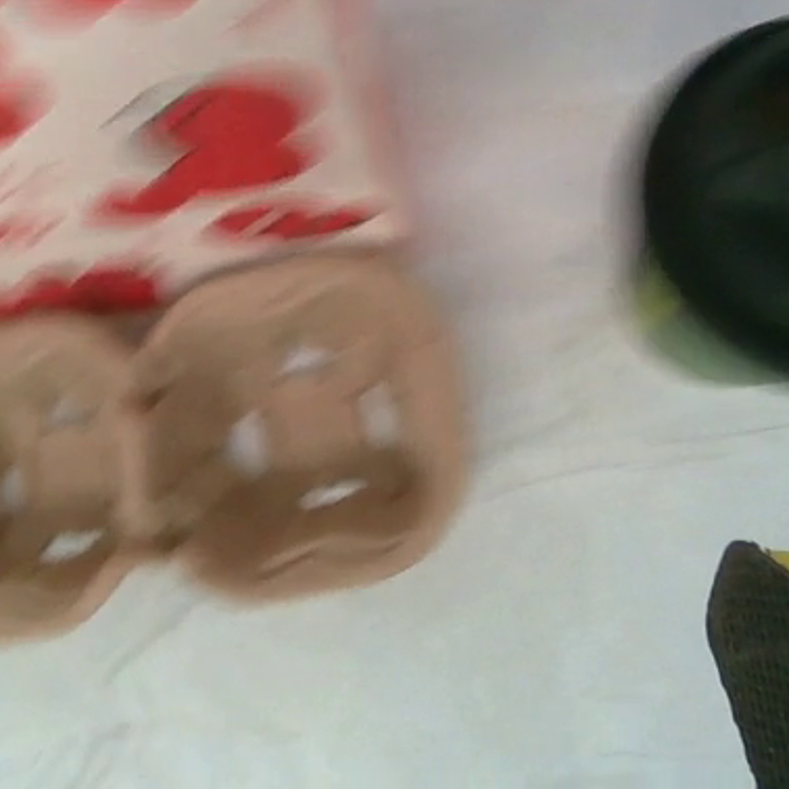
Would the brown pulp cup carrier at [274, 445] sit on the left once the photo is rotated through 180 degrees? Answer: No.
If the left half of the photo were blacked out, could you still see the brown pulp cup carrier? Answer: No.
